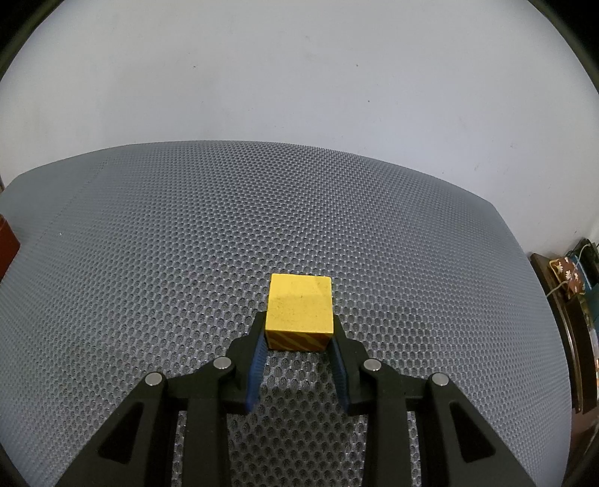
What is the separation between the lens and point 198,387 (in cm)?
6.3

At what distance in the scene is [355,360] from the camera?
8.6 cm

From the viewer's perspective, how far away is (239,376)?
0.075 m

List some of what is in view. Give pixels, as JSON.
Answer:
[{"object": "grey mesh mat", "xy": [149, 262]}, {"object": "yellow cube", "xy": [299, 306]}]

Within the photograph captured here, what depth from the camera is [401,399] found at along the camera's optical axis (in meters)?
0.059

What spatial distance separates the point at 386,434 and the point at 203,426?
5.1cm

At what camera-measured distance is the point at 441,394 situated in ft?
0.185

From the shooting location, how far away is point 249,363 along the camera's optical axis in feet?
0.269

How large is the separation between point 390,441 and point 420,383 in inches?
1.26

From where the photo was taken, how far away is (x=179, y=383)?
65mm

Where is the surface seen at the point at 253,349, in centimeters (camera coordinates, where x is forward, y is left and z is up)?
(9.1, 2.0, -4.1)

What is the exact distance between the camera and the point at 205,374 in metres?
0.071

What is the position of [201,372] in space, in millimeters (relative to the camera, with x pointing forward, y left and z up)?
(72, 36, -44)
